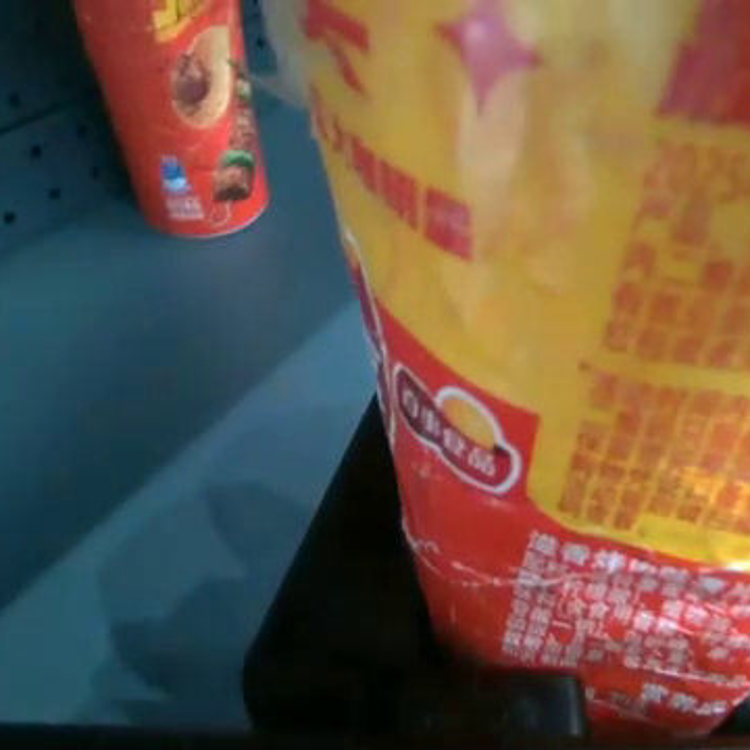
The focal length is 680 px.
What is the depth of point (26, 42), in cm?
29.1
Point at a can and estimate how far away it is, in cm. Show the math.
Pixel: (165, 44)
Edge pixels: (114, 123), (250, 102)
Apparent size = sqrt((250 - 114)^2 + (123 - 102)^2) = 138 px
Real size: about 6.1 cm
Distance = focal length * real size / apparent size = 680 * 6.1 / 138 = 30.1 cm
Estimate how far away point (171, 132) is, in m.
0.30
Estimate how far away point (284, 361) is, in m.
0.31
